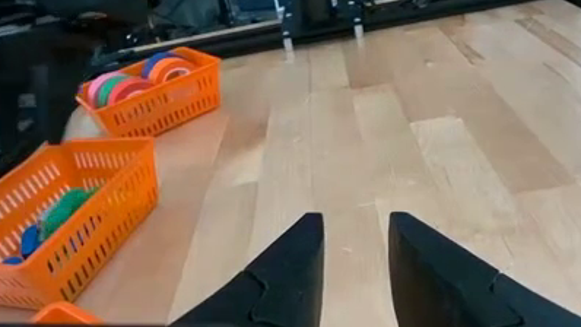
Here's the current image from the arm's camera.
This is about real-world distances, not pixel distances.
Operator: how far away is pixel column 371, row 269 from pixel column 29, row 305
Roughly is fine. Say it as you would aloud.
Robot: nine inches
Operator: Which is nearer to us in this shot, pixel column 393, row 78 or pixel column 29, row 305?
Robot: pixel column 29, row 305
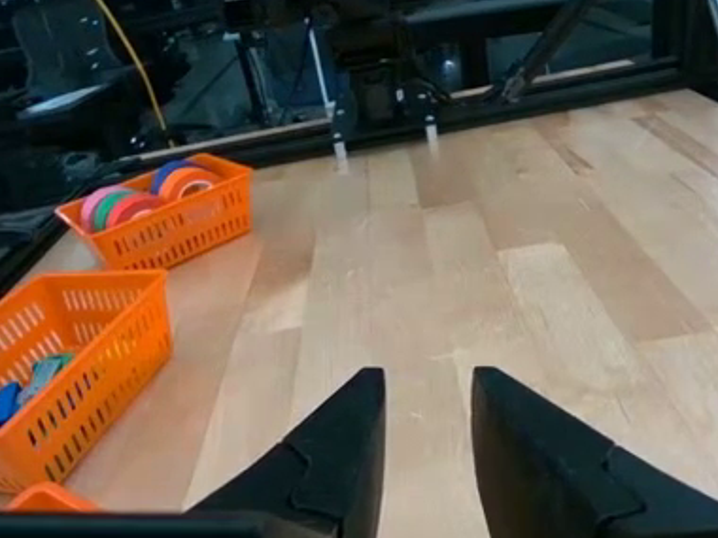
Operator: how far away is pixel column 615, row 25 from pixel column 170, row 333
Roughly is fine. Say it as you would aloud.
Robot: twenty-six inches
Operator: Which is nearer to us in this shot, pixel column 72, row 378 or pixel column 615, row 25?
Robot: pixel column 72, row 378
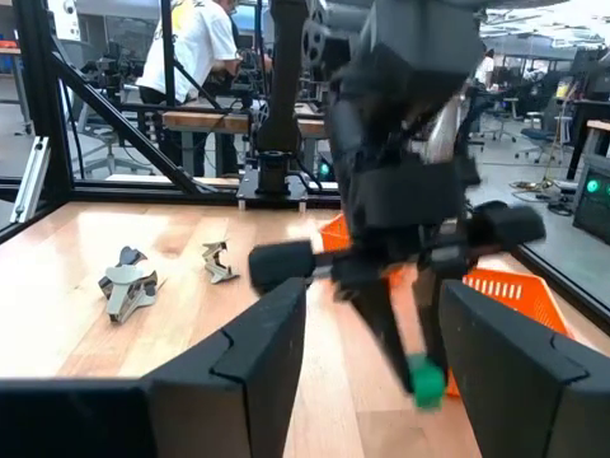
Operator: how far away is pixel column 445, row 271 from pixel column 242, row 281
Roughly is fine. Say it as you would aloud.
Robot: twelve inches
Operator: Which is nearer to us in this shot, pixel column 249, row 415 or pixel column 445, row 271?
Robot: pixel column 249, row 415
